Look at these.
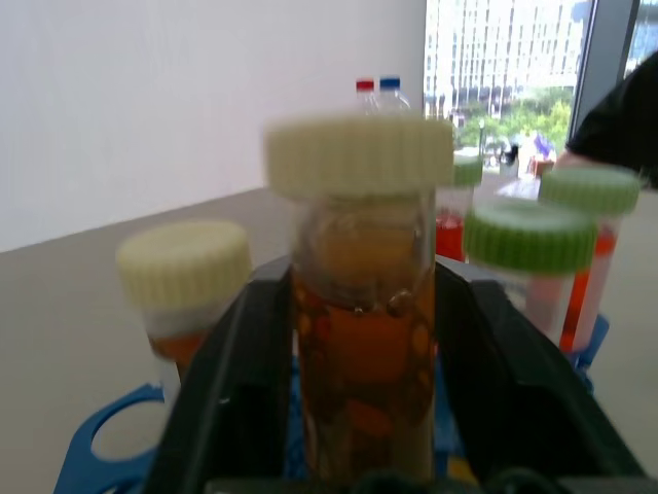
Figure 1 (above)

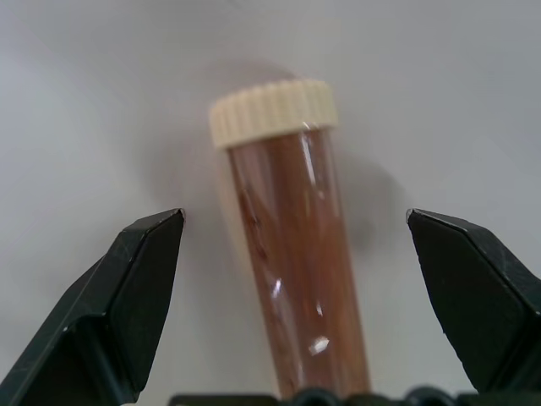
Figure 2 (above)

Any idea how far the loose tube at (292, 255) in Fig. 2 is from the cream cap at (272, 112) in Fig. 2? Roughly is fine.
4 cm
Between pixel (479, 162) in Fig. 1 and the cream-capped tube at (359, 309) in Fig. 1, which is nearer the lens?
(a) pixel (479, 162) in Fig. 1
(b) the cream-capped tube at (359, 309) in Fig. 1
b
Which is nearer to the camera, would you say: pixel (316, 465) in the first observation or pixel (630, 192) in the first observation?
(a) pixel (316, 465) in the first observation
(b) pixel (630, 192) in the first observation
a
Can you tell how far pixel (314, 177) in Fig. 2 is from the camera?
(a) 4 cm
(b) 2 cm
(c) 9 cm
c
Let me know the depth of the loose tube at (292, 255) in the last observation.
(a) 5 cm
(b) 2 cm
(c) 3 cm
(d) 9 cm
d
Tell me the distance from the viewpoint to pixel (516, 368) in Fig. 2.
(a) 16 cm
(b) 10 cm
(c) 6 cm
c
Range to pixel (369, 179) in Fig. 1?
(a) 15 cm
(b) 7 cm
b
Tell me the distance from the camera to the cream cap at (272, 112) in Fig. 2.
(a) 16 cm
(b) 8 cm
b
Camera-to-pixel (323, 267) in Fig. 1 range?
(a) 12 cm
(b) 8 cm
b
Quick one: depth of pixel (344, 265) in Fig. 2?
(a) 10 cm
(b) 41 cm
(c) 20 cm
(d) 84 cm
a
